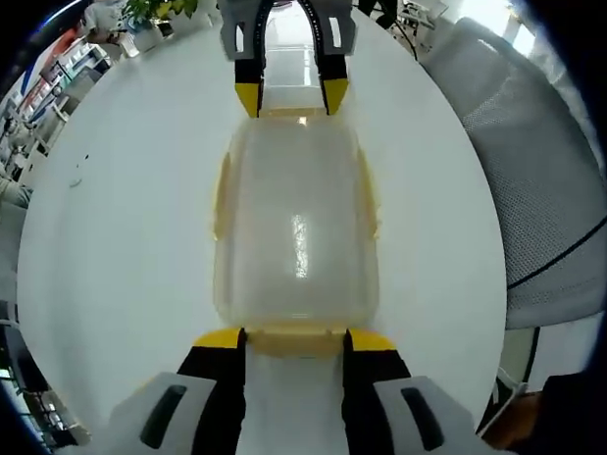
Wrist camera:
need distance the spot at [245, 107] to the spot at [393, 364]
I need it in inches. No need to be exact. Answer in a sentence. The distance is about 8 in.
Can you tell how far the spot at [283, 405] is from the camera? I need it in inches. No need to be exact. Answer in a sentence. The spot at [283, 405] sits about 4 in away.
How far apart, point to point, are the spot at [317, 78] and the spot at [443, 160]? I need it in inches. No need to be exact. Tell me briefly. 7 in or so.
